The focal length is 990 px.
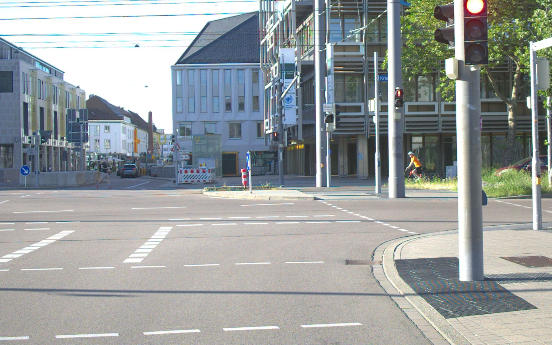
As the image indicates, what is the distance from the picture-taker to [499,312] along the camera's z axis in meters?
9.13

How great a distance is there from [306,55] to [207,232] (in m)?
48.8

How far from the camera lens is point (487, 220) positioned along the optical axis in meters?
21.8

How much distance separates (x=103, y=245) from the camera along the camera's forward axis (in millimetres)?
16368

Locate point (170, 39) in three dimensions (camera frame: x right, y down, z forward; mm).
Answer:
(-3892, -4795, 36819)

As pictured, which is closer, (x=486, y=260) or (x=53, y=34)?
(x=486, y=260)

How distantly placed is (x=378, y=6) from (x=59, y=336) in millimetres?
59020

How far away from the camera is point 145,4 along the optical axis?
34.0 metres

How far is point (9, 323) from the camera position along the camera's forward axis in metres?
8.81

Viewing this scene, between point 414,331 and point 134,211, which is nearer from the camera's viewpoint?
point 414,331

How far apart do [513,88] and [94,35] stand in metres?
40.9

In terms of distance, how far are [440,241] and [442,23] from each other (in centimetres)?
4224

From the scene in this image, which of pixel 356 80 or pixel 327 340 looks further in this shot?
pixel 356 80

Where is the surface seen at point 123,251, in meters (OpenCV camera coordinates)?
(-2.35, 1.27, 15.34)

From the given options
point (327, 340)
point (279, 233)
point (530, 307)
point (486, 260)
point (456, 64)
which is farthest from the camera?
point (456, 64)

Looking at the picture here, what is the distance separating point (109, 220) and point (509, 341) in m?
15.2

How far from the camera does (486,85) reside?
218 ft

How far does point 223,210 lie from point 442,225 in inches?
261

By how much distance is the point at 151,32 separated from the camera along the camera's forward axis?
112ft

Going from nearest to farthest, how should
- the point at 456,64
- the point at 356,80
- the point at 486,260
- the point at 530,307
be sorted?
the point at 530,307
the point at 486,260
the point at 456,64
the point at 356,80

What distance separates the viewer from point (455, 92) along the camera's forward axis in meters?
62.3

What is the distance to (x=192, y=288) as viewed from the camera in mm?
11028

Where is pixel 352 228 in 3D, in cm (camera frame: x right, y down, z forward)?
(157, 117, 1965)
